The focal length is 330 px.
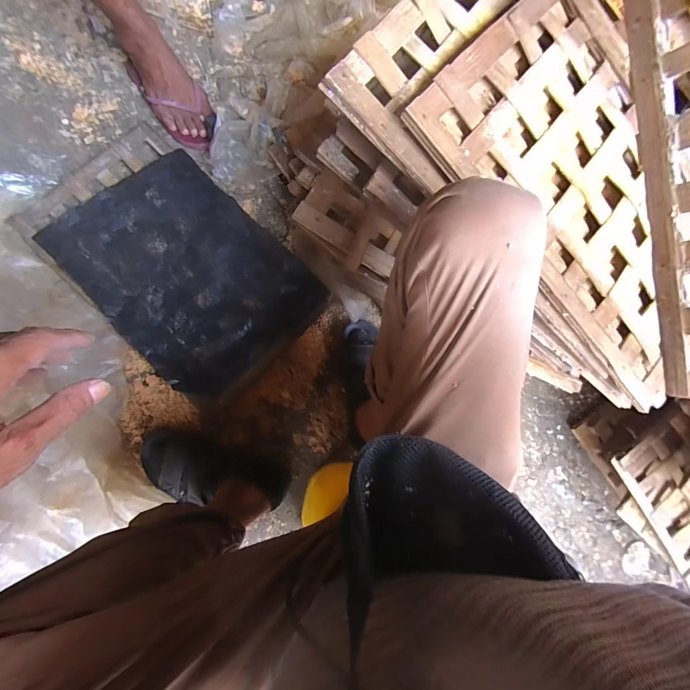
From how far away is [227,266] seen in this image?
0.664 m

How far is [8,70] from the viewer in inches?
25.93

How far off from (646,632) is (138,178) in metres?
0.868

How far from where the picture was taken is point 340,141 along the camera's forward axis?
0.453 m

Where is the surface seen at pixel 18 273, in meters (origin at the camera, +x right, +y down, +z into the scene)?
(-0.562, -0.123, 0.573)

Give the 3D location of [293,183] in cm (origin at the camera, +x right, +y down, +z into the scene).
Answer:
(-9.5, -29.9, 61.6)

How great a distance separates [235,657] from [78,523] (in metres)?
0.381

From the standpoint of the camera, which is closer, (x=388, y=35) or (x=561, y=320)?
(x=388, y=35)

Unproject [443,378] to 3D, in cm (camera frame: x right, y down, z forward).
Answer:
(9.9, 3.3, 33.4)

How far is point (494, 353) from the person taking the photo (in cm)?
31.4

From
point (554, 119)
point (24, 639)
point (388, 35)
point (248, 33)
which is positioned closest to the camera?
point (24, 639)

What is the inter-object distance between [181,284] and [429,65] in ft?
1.744

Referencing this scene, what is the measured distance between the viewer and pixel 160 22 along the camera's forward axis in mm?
720

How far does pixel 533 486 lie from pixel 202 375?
2.465 ft

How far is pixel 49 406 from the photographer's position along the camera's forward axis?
0.668 feet

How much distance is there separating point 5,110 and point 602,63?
1.026 meters

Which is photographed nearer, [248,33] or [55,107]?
[55,107]

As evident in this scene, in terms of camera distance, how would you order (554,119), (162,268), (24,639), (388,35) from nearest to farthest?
(24,639) < (388,35) < (554,119) < (162,268)

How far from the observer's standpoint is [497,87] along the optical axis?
1.322 feet

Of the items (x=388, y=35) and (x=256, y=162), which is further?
(x=256, y=162)

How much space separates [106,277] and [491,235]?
0.662 meters

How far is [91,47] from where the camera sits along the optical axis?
27.44 inches

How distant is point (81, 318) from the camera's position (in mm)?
585
